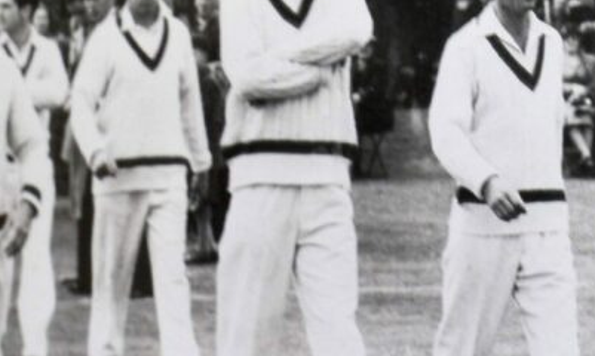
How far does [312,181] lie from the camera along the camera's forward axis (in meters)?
5.66

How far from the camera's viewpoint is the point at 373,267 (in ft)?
23.6

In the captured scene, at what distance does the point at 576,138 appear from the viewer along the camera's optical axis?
6.91m

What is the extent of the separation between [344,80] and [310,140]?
0.67ft

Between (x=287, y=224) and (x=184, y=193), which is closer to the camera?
(x=287, y=224)

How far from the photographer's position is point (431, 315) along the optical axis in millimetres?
7768

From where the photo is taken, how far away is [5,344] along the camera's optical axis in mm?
9455

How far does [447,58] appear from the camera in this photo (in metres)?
5.62

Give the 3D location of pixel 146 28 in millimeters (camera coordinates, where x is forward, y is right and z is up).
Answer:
(7643, -516, 509)

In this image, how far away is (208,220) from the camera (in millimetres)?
10790

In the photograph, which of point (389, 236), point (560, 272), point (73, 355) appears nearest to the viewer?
point (560, 272)

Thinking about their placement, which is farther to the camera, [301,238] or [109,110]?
[109,110]

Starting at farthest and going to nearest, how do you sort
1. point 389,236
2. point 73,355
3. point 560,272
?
point 73,355 > point 389,236 > point 560,272

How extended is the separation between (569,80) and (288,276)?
1.00 m

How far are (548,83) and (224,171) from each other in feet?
15.2

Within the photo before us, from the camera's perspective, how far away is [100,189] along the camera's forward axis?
25.2 feet

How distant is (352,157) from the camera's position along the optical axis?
5866 millimetres

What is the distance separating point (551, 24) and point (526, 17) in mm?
428

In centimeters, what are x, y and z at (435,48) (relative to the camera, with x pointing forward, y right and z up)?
(618, 38, 36)

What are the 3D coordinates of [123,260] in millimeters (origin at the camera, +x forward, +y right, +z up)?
(7654, -591, -280)

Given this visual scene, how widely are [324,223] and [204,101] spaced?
386 cm

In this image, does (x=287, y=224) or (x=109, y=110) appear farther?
(x=109, y=110)

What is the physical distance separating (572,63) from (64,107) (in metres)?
4.71
